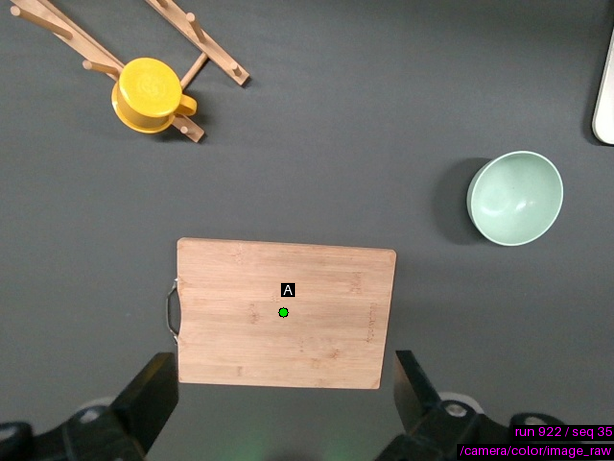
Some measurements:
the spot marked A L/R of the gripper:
left
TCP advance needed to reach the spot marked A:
41.0 centimeters
